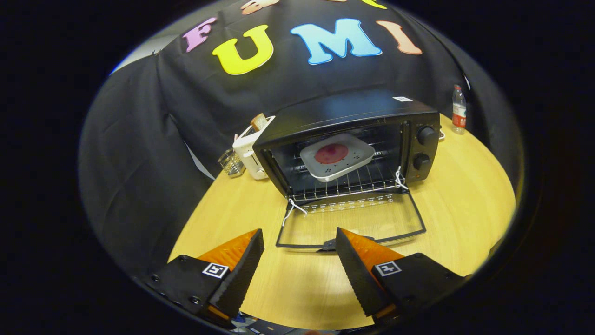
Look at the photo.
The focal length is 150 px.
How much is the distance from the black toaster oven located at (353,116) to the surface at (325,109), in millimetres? 89
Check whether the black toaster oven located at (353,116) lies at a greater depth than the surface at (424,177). no
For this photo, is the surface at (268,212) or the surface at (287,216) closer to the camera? surface at (287,216)
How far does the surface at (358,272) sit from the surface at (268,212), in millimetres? 332
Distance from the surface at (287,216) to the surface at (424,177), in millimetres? 310
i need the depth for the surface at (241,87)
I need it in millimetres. 557
